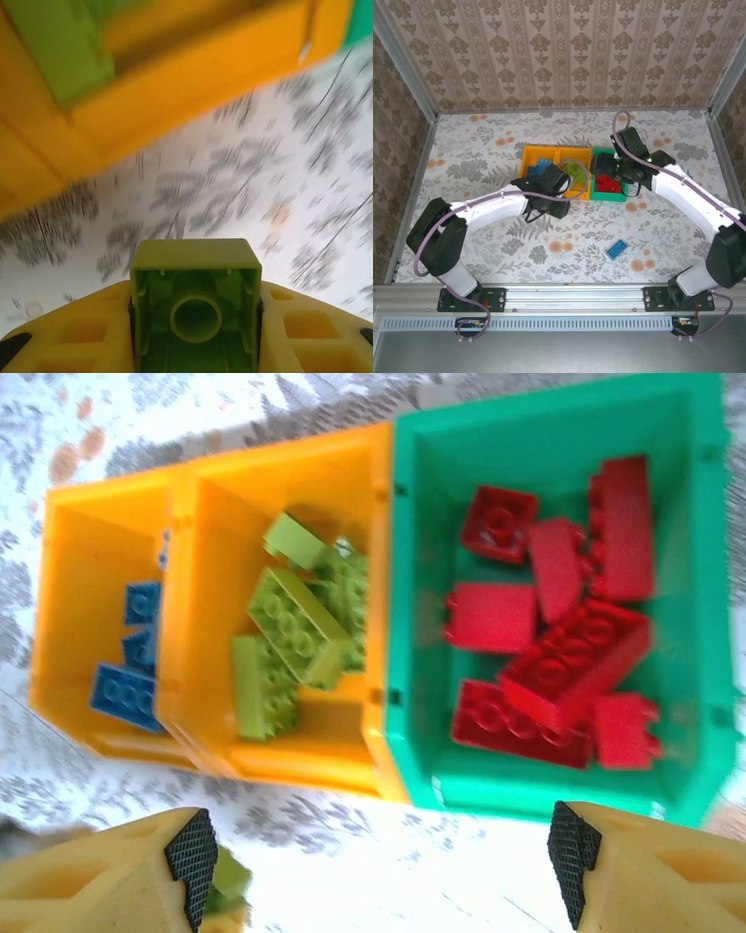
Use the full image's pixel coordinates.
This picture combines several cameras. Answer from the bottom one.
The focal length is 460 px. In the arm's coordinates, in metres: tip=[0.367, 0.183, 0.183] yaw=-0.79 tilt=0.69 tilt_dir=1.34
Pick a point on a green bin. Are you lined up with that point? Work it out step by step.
Green bin: pixel (421, 526)
Going straight down, the gripper lands at: (492, 759)
Gap right in the image: about -0.020 m
Gap up in the image: about 0.105 m
Image right, in the arm's axes = (cos(yaw), sin(yaw)) = (cos(-0.79), sin(-0.79)) = (0.704, -0.710)
Image up, in the arm's axes = (-sin(yaw), cos(yaw)) = (0.710, 0.704)
Move = gap right * image right + gap up * image up = -0.020 * (0.704, -0.710) + 0.105 * (0.710, 0.704) = (0.060, 0.088) m
New position = tip + move = (0.367, 0.183) + (0.060, 0.088) = (0.427, 0.271) m
Distance to move = sqrt(0.060^2 + 0.088^2) = 0.107 m
Lined up (within 0.02 m)? 0.107 >= 0.02, so no
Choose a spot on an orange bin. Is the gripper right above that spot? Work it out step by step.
Orange bin: pixel (69, 583)
Going straight down, the gripper lands at: (492, 759)
Gap right in the image: about -0.259 m
Gap up in the image: about 0.111 m
Image right, in the arm's axes = (cos(yaw), sin(yaw)) = (cos(-0.79), sin(-0.79)) = (0.704, -0.710)
Image up, in the arm's axes = (-sin(yaw), cos(yaw)) = (0.710, 0.704)
Move = gap right * image right + gap up * image up = -0.259 * (0.704, -0.710) + 0.111 * (0.710, 0.704) = (-0.104, 0.262) m
New position = tip + move = (0.367, 0.183) + (-0.104, 0.262) = (0.263, 0.445) m
Distance to move = sqrt((-0.104)^2 + 0.262^2) = 0.282 m
Lined up (within 0.02 m)? 0.282 >= 0.02, so no
